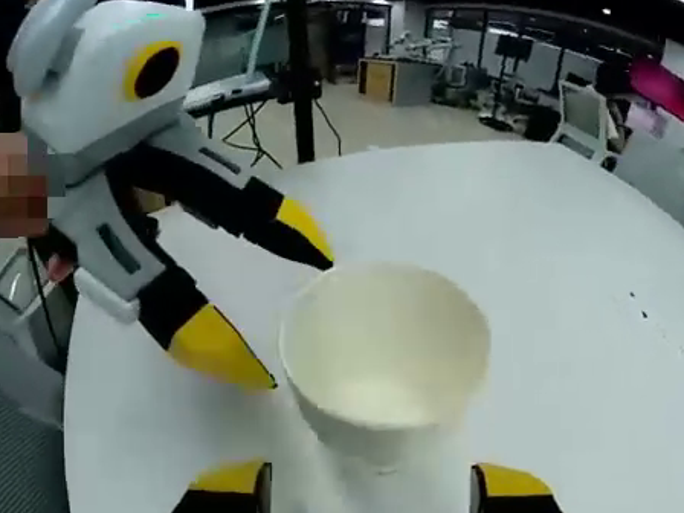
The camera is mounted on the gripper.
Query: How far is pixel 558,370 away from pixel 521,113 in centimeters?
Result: About 446.9 cm
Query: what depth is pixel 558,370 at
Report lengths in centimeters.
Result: About 21.0 cm
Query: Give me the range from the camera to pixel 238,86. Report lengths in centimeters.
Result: About 38.8 cm
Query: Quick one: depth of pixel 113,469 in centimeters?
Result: About 15.1 cm
